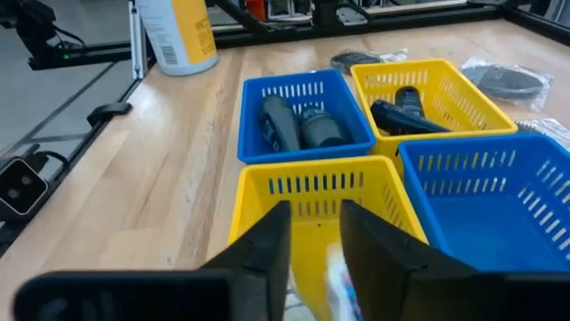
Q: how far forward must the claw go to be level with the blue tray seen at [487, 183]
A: 5 inches.
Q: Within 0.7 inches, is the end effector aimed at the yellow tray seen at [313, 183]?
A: No.
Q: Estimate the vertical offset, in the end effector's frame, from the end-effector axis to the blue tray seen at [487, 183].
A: Down by 2 inches.
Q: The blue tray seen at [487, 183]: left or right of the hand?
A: Right.
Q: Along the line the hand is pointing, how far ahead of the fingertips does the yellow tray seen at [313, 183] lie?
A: 4 inches.
